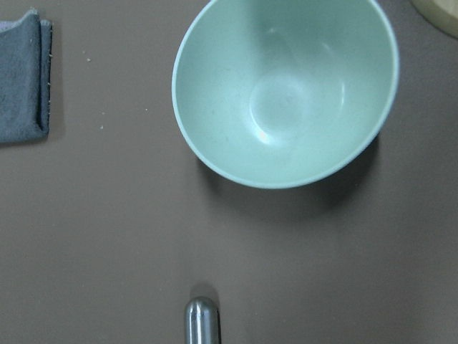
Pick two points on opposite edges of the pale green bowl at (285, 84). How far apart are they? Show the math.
Real span ≈ 13.2 cm
Edge pixels: (172, 94), (394, 94)
Apparent span = 394 - 172 = 222 px
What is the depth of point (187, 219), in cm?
26.7
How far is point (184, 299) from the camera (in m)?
0.261
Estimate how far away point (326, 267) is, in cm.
23.3
